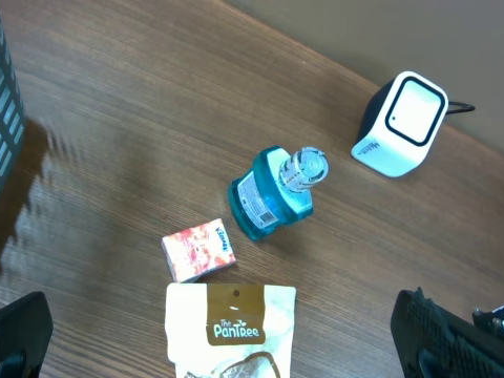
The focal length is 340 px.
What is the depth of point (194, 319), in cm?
35.7
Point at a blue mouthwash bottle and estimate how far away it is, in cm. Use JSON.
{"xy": [270, 193], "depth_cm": 32.0}
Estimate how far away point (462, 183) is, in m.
0.556
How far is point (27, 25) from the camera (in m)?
0.439
